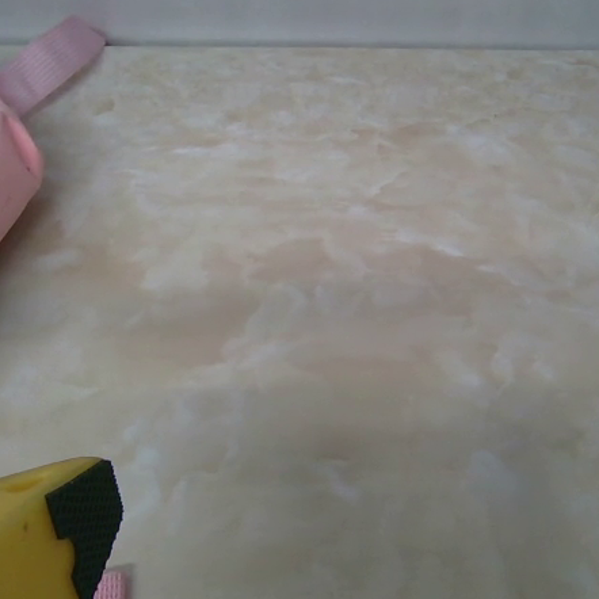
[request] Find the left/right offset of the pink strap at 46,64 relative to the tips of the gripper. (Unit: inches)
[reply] left 8.2 inches
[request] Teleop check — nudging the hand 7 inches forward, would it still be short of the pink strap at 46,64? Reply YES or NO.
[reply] YES
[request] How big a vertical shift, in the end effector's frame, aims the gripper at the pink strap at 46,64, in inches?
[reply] up 2.1 inches
